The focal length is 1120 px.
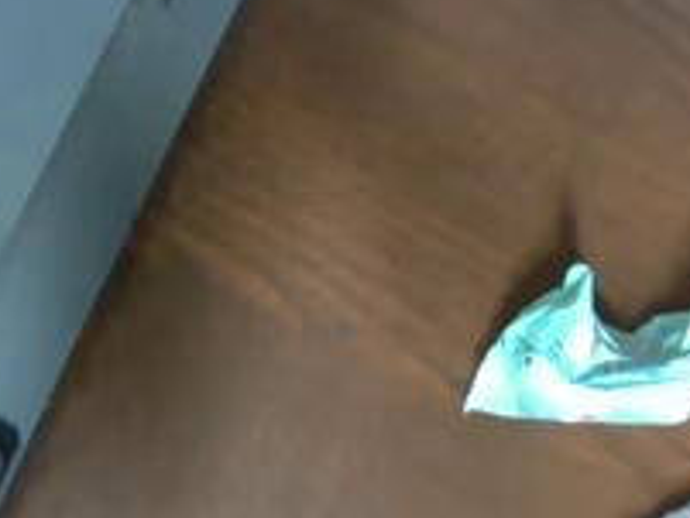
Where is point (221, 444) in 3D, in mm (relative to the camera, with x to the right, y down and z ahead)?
(-51, 78, 473)

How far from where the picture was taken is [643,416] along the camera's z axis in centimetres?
48.6

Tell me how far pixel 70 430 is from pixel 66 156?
0.189m

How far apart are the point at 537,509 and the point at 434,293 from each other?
0.349ft

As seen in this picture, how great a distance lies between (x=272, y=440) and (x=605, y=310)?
16.3 centimetres

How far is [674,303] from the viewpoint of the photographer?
51.1cm

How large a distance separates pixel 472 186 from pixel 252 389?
13.6 cm

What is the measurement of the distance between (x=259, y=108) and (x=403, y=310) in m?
0.110

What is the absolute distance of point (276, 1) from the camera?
0.522m

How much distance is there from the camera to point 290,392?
1.578ft

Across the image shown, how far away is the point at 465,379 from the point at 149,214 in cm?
15.3

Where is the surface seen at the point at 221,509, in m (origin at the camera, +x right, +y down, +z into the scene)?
(-0.051, 0.105, 0.466)

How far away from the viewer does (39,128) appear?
0.490 metres

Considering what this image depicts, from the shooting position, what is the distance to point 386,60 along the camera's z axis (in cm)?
52.2

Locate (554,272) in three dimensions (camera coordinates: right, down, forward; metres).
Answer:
(0.097, 0.007, 0.508)

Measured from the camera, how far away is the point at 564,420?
492 mm

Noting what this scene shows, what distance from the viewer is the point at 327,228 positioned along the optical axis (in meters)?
0.500

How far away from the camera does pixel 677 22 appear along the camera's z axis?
0.545 m
